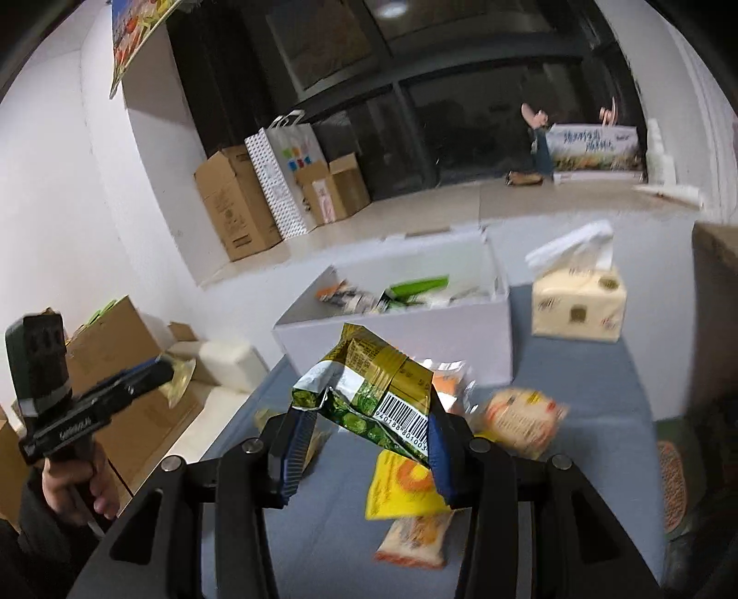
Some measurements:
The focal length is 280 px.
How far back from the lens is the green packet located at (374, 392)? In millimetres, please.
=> ~104 millimetres.
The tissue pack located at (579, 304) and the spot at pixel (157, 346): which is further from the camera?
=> The spot at pixel (157, 346).
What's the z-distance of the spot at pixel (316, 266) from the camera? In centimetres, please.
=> ~62.4 centimetres.
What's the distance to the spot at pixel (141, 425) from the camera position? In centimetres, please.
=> ~65.2 centimetres.
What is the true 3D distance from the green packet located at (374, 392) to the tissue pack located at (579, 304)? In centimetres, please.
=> ~31.8 centimetres.
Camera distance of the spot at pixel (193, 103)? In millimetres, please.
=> ~772 millimetres.
